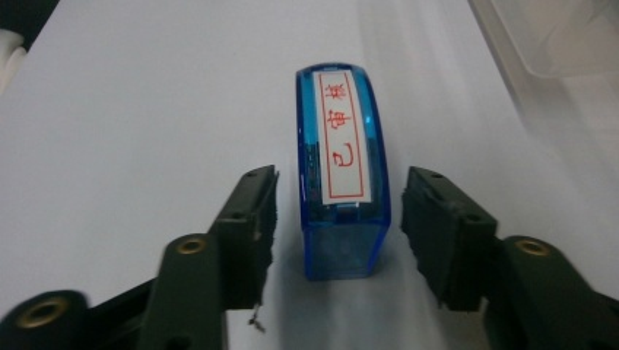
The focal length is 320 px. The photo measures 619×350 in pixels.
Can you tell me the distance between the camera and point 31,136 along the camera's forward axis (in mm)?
147

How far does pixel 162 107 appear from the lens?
153mm

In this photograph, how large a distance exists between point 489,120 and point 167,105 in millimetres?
151

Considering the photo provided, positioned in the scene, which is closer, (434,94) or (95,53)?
(434,94)

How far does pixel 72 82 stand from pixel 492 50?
0.219 m

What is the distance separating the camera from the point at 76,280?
0.114m

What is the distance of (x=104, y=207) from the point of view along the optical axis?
12.8 centimetres

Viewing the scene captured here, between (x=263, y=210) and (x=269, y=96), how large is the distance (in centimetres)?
9.0

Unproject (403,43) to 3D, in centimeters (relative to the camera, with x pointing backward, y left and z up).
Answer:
(-16.9, -5.1, 7.1)

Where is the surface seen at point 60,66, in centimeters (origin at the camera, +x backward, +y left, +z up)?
(-17.0, 13.4, 5.9)

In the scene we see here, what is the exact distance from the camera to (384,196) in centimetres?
6.7

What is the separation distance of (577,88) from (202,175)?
17.8 centimetres

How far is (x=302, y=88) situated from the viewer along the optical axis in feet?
0.257

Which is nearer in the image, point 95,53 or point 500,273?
point 500,273

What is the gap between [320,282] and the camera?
111mm

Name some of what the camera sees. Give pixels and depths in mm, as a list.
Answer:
- blue stamp [339, 175]: 67 mm

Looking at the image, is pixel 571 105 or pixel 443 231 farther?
pixel 571 105

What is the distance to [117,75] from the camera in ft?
0.541
